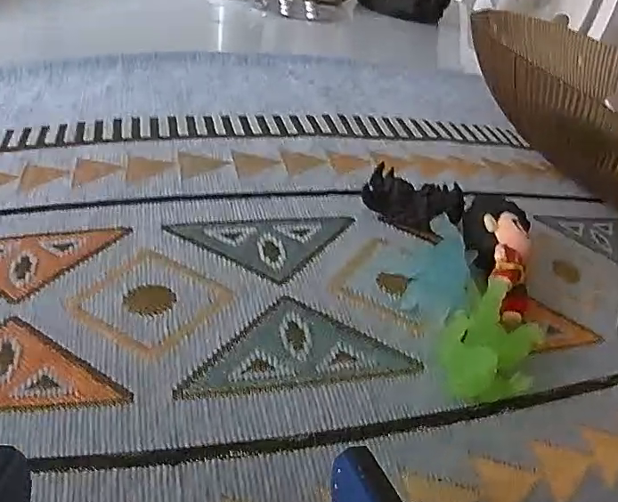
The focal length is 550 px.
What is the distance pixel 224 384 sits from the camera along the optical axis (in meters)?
0.166

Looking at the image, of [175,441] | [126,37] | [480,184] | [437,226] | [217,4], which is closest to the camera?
[175,441]

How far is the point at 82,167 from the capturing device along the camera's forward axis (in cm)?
25.1

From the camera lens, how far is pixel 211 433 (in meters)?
0.151

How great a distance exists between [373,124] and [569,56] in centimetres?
24.2

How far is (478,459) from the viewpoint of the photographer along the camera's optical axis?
161 millimetres

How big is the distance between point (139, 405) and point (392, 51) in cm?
43.0

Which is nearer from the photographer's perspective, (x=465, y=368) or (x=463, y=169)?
(x=465, y=368)

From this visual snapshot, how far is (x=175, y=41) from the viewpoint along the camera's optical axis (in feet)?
1.394

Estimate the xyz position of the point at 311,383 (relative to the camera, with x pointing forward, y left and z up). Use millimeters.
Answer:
(173, -1, -42)

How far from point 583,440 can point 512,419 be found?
0.032 metres

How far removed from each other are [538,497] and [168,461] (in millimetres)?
117

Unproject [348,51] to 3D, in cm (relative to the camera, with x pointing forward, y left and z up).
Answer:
(46.4, -4.1, 17.6)

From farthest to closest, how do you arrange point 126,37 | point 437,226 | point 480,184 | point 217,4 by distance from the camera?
point 217,4, point 126,37, point 480,184, point 437,226

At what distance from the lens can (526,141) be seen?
0.344m

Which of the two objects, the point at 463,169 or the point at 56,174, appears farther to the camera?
the point at 463,169

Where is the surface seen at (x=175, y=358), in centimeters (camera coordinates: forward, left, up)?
(17.1, 4.3, -3.5)

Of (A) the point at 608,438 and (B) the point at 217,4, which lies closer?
(A) the point at 608,438

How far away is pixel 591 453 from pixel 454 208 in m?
0.118

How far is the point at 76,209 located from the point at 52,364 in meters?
0.089

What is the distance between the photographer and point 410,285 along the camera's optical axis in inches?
8.35

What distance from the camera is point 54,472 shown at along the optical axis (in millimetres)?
129

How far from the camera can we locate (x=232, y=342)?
18.1cm
